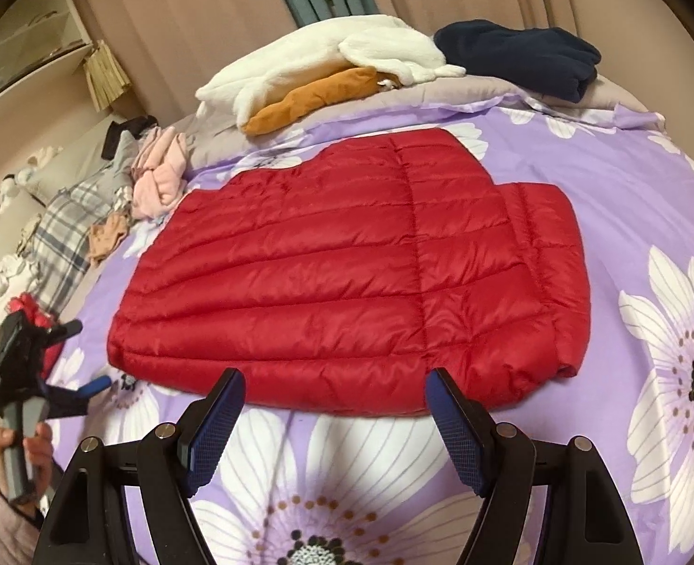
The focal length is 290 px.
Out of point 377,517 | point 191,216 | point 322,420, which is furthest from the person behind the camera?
point 191,216

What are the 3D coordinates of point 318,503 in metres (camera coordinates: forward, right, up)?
(0.140, -0.017, -0.134)

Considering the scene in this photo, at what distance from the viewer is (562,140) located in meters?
0.296

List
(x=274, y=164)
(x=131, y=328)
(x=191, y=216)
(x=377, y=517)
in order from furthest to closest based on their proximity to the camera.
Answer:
1. (x=274, y=164)
2. (x=191, y=216)
3. (x=131, y=328)
4. (x=377, y=517)

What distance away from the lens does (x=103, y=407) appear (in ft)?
0.828

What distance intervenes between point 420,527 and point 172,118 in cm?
190.1

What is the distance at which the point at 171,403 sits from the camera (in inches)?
8.95

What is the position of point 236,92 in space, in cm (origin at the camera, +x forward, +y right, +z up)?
(51.4, -24.0, 42.6)

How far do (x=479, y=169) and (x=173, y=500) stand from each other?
0.278m

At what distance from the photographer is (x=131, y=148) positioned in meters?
0.611

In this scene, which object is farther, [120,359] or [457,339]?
[120,359]

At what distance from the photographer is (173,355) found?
0.679ft

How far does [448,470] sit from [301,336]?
119 millimetres

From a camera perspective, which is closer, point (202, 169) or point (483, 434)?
point (483, 434)

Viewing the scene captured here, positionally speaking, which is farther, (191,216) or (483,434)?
(191,216)

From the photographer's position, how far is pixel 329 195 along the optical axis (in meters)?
0.227

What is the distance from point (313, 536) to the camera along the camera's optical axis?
0.408ft

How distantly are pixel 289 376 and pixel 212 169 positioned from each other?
0.671 m

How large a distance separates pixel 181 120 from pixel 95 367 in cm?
136.9

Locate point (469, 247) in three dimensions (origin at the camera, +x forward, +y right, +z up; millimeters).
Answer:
(165, 74, 22)

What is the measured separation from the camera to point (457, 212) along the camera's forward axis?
0.617 feet

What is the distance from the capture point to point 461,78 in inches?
16.70

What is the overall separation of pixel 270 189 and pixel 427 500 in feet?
0.938
